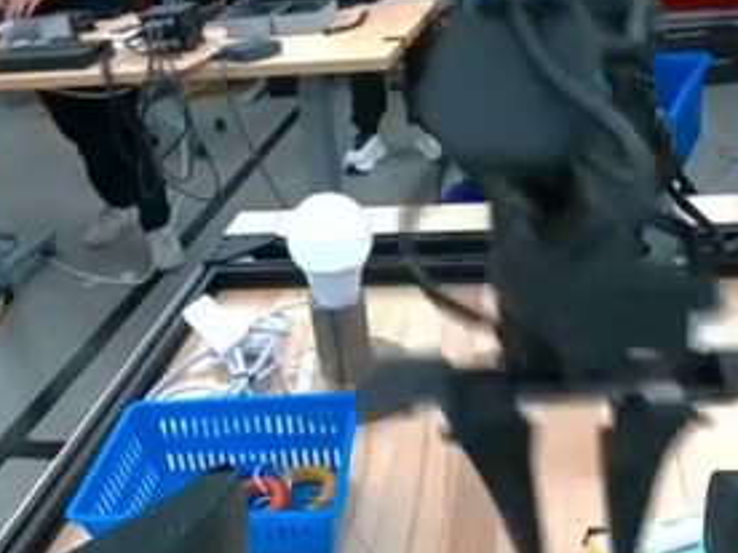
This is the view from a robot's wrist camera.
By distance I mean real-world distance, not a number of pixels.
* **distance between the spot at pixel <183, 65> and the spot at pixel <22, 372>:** 99 centimetres
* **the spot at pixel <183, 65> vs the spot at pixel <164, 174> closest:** the spot at pixel <183, 65>
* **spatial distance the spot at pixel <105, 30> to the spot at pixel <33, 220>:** 128 centimetres
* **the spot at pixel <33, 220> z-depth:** 341 centimetres
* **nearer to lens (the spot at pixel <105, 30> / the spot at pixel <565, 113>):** the spot at pixel <565, 113>
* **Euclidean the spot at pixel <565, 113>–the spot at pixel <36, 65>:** 206 centimetres
